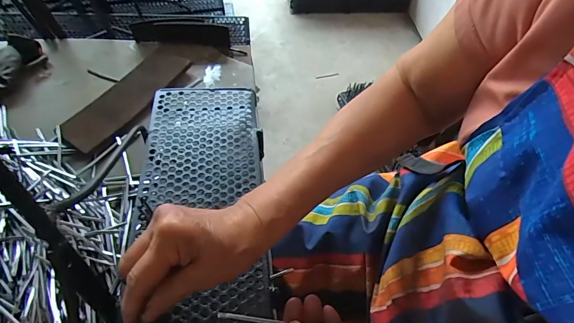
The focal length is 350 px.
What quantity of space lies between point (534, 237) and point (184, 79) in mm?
612

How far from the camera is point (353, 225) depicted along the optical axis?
0.474 meters

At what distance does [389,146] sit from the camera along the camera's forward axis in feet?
1.154

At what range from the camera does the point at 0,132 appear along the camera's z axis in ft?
1.851

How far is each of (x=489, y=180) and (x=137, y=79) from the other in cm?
59.6

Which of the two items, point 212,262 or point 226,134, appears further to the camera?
point 226,134

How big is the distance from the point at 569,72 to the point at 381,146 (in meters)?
0.169

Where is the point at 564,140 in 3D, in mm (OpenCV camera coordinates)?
(146, -11, 186)

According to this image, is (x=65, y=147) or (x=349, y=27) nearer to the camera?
(x=65, y=147)

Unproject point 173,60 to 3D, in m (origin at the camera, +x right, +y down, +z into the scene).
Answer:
(-0.215, -0.191, 0.668)

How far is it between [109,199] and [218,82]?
288 millimetres

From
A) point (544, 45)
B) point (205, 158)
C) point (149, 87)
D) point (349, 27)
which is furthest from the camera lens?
point (349, 27)

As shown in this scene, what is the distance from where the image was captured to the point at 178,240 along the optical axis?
25.8 centimetres

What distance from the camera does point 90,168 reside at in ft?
1.751

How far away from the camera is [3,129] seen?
1.856ft

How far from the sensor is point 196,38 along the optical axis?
721 mm

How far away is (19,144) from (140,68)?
0.229 m

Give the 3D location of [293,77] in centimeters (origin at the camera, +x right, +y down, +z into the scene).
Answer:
(2.8, -35.1, 147.6)

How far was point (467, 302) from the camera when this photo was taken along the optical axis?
0.257 metres

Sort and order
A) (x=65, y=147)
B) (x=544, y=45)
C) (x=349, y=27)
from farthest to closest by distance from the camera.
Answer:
(x=349, y=27), (x=65, y=147), (x=544, y=45)

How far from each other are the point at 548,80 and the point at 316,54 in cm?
141.8

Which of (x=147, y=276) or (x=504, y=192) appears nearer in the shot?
(x=504, y=192)

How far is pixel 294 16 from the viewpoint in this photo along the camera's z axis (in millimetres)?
1719
